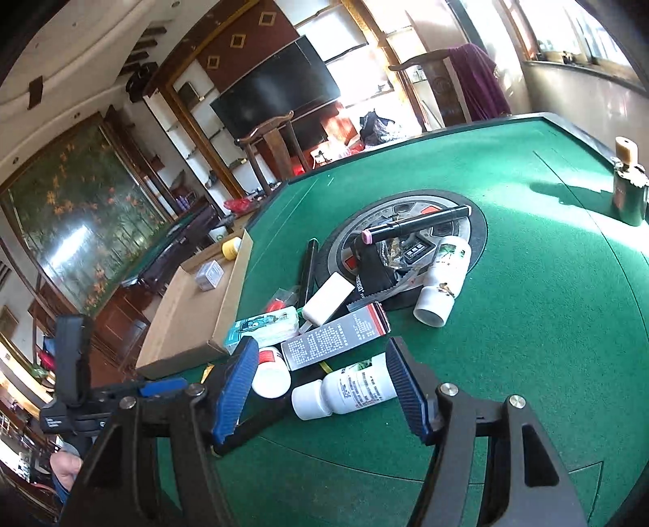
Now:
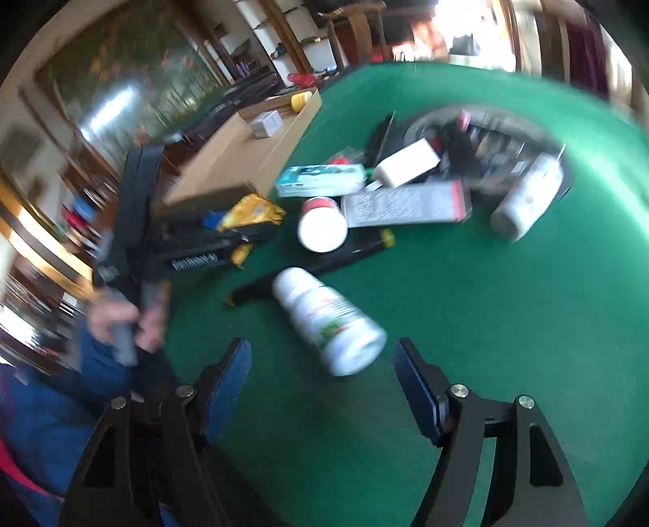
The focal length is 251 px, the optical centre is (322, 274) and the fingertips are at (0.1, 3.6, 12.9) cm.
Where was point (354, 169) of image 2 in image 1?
[286, 314]
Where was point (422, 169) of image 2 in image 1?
[339, 301]
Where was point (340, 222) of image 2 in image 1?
[283, 372]
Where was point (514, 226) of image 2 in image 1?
[435, 315]
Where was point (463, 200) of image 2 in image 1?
[380, 318]
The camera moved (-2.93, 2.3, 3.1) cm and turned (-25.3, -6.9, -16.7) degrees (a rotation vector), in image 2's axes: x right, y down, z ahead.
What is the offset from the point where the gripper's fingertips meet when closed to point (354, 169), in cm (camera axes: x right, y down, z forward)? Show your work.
In image 1: (286, 314)
Lens distortion: too large to triangulate
Depth ≈ 20.2 cm
Right of the camera ≈ 2.8 cm
Down from the camera ≈ -9.1 cm
Offset = (right, down, depth) − fingertips = (2.8, -9.1, 20.2) − (0.1, 3.6, 12.9) = (2.7, -12.7, 7.3) cm
Would closing now pinch that exact spot? no
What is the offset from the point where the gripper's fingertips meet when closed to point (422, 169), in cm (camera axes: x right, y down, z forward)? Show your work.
In image 1: (339, 301)
Lens distortion: too large to triangulate
Depth ≈ 17.7 cm
Right of the camera ≈ 8.1 cm
Down from the camera ≈ -8.5 cm
Offset = (right, down, depth) − fingertips = (8.1, -8.5, 17.7) − (0.1, 3.6, 12.9) = (8.0, -12.1, 4.8) cm
Would closing now pinch that exact spot? no
